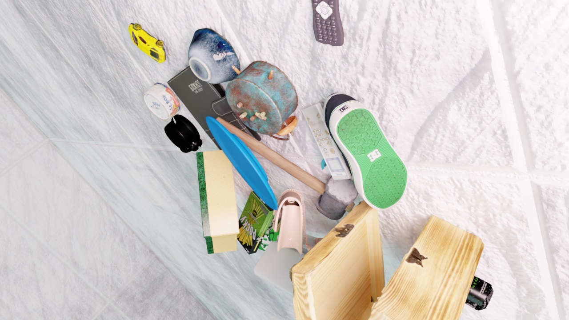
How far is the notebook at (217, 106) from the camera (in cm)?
88.4
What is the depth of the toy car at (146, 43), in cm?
85.5
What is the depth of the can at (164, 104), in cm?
99.0
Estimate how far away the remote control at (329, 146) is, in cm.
69.0
